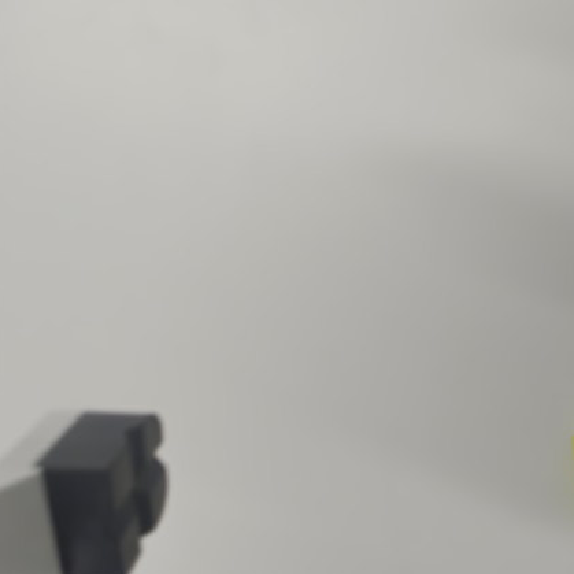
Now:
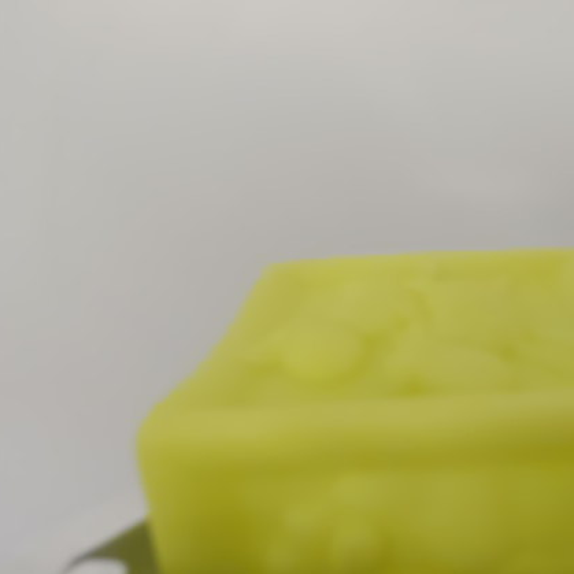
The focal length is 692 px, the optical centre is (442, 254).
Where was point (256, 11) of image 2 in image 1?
[497, 372]
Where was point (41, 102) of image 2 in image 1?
[384, 463]
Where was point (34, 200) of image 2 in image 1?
[393, 520]
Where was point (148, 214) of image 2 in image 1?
[463, 506]
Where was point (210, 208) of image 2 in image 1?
[500, 491]
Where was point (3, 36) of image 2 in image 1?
[352, 435]
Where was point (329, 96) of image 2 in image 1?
[555, 404]
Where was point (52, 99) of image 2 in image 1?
[389, 460]
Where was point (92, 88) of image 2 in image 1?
[411, 446]
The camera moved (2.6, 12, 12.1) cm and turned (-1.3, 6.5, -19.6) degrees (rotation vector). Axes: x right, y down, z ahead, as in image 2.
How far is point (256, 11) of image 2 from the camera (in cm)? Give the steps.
Match in image 1: (497, 372)
Lens distortion: small
Corrected for the turn = (497, 372) rotated by (1.3, -6.5, 19.6) degrees = (380, 355)
Shift in y = 355 - 11 = 344 px
Pixels from centre = 355 - 254 = 101 px
Depth = (focal length * move down - pixels from centre * move ahead) / shift = (692 * 12 - 101 * 12.1) / 344 = (8304 - 1222.1) / 344 = 7081.9 / 344 = 20.6 cm
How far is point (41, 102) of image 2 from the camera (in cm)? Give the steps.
Match in image 1: (384, 463)
Lens distortion: small
Corrected for the turn = (384, 463) rotated by (1.3, -6.5, 19.6) degrees = (240, 405)
Shift in y = 405 - 102 = 303 px
Pixels from centre = 405 - 254 = 151 px
Depth = (focal length * move down - pixels from centre * move ahead) / shift = (692 * 12 - 151 * 12.1) / 303 = (8304 - 1827.1) / 303 = 6476.9 / 303 = 21.4 cm
